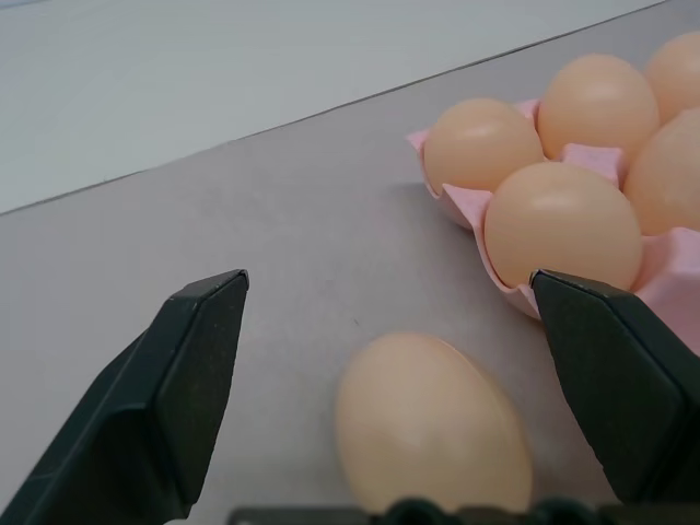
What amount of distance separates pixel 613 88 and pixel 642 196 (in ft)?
0.152

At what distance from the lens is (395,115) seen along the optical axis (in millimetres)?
225

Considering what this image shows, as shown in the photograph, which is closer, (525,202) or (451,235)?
(525,202)

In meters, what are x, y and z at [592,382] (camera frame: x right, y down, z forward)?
(0.044, 0.021, 0.077)

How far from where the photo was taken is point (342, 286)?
14.9cm

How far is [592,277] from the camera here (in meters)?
0.106

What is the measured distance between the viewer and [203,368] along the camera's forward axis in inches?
2.89

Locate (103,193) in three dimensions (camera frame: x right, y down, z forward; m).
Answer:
(-0.114, -0.033, 0.197)

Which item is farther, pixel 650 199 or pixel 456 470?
pixel 650 199

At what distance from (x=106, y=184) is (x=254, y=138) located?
0.074 m

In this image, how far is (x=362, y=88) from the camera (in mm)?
249

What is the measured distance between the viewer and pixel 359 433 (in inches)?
3.38

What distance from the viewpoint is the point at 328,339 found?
5.29 inches

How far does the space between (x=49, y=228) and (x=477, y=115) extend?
0.179 m

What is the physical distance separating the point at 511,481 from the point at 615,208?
0.073 metres

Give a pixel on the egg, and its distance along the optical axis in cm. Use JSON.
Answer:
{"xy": [432, 421], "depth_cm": 8.4}

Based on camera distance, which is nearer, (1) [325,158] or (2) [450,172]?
(2) [450,172]

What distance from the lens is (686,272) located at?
0.104m
